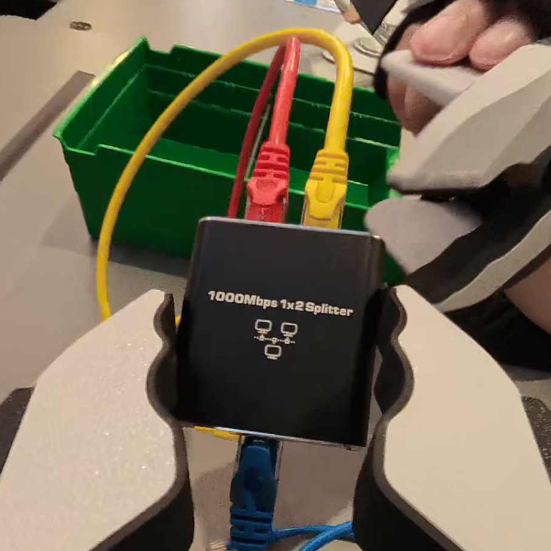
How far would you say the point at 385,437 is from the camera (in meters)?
0.078

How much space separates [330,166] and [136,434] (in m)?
0.099

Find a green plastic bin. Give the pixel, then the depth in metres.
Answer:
(203, 147), 0.583 metres

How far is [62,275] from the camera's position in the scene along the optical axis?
0.411 m

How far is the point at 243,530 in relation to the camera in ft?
0.410

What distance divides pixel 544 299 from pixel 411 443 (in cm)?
34.3

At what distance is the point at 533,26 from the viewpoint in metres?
0.153

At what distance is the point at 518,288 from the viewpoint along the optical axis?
37.5cm

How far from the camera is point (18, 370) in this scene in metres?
0.340

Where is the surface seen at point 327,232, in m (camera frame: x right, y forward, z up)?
(0.014, 0.131, 0.010)

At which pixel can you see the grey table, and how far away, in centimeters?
[12, 229], 44.0 centimeters

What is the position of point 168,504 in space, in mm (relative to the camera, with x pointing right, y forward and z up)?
(-15, 67, -33)

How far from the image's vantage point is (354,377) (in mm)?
123

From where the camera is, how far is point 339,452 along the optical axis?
0.334 m
